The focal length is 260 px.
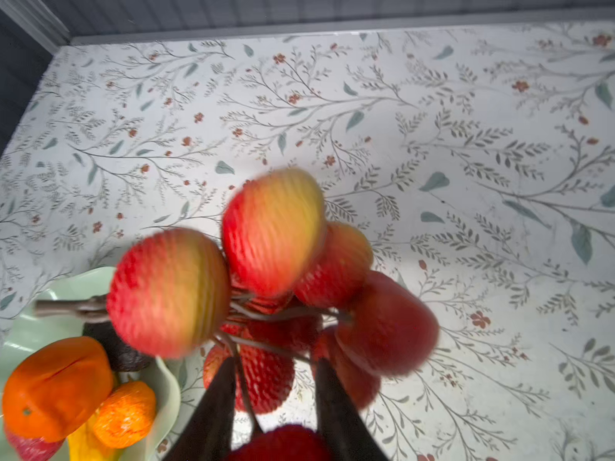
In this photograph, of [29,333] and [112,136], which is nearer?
[29,333]

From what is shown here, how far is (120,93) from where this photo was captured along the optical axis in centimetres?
41.0

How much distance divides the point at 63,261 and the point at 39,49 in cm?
48.5

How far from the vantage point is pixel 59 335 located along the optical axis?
0.901 feet

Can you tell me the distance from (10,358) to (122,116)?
1.126 feet

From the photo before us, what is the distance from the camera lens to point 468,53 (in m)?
0.336

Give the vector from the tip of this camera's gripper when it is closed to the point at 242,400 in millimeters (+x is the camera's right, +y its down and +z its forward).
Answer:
(-15, 18, 12)

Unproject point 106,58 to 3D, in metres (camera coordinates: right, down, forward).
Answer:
(-0.380, -0.306, 0.441)

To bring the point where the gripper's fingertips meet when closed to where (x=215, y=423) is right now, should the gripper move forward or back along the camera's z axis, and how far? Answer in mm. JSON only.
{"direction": "back", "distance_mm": 31}

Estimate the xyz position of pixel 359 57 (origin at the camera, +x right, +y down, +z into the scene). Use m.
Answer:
(0.069, -0.221, 0.359)

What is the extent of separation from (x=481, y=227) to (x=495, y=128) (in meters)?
0.110

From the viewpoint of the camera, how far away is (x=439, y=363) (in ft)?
0.834

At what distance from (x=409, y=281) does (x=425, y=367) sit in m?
0.073

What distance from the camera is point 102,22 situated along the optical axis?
0.469m

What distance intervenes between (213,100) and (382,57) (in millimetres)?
245

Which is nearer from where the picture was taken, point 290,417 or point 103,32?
point 290,417

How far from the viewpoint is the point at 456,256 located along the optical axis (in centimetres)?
27.7

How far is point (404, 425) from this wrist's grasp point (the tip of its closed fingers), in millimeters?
212

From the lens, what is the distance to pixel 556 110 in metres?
0.304

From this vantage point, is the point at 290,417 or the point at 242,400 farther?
the point at 290,417

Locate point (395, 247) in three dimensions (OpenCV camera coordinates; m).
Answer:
(0.090, 0.017, 0.287)

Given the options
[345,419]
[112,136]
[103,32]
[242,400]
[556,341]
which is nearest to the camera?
[345,419]

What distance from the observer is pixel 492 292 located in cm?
26.5

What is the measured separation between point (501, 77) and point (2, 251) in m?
0.733

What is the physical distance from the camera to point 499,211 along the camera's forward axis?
28.4 cm

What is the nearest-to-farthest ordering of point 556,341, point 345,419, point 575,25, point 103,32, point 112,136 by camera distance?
point 345,419 → point 556,341 → point 575,25 → point 112,136 → point 103,32

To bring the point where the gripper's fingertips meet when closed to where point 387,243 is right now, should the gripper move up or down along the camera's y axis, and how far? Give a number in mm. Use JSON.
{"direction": "up", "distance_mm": 35}
